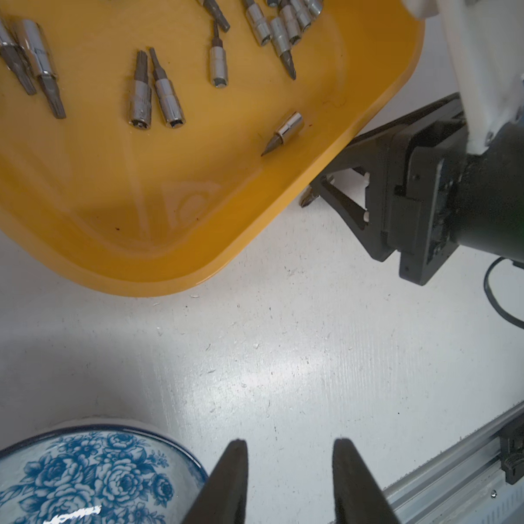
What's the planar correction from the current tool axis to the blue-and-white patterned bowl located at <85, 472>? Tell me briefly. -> Slide 9.7 cm to the left and 7.3 cm down.
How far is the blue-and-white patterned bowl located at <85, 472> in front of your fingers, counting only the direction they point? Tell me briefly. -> Approximately 3.3 cm.
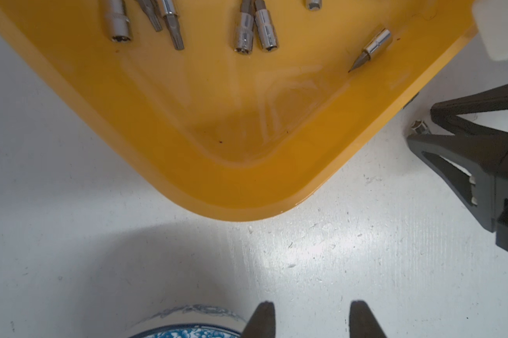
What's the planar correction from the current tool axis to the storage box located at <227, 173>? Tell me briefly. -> Slide 3.8 cm to the left and 0.4 cm up.
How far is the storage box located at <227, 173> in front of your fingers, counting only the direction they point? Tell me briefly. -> Approximately 7.7 cm.
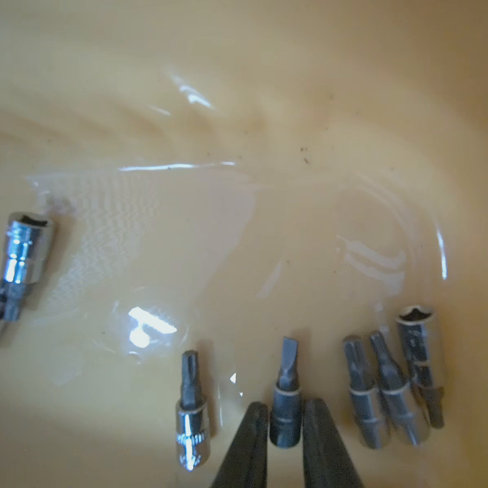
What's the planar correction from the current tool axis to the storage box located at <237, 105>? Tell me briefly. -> Slide 1.1 cm to the left and 8.8 cm up.
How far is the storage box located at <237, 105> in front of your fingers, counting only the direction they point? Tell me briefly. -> Approximately 3.1 cm.
